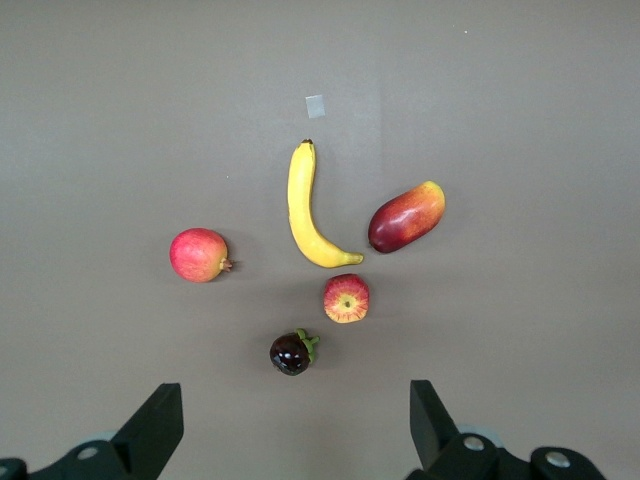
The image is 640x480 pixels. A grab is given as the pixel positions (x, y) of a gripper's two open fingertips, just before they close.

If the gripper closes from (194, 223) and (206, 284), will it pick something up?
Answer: Yes

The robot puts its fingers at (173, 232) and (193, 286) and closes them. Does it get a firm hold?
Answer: Yes

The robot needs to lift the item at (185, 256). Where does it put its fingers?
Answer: [[185, 225], [215, 282]]

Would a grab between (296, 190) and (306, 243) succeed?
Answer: No

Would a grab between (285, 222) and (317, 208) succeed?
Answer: Yes

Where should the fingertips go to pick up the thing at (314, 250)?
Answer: [[284, 224], [320, 209]]

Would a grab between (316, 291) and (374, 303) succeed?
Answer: Yes

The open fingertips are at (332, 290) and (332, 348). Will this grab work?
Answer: No

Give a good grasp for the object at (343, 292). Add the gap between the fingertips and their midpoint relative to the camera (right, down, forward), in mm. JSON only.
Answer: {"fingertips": [[317, 297], [375, 294]], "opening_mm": 83, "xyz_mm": [34, 73, 552]}

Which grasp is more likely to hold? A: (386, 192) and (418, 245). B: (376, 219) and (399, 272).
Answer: A

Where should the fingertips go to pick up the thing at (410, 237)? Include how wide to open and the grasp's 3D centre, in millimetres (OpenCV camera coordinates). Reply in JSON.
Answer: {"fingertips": [[390, 191], [419, 243]], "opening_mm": 84, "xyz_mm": [114, -37, 540]}

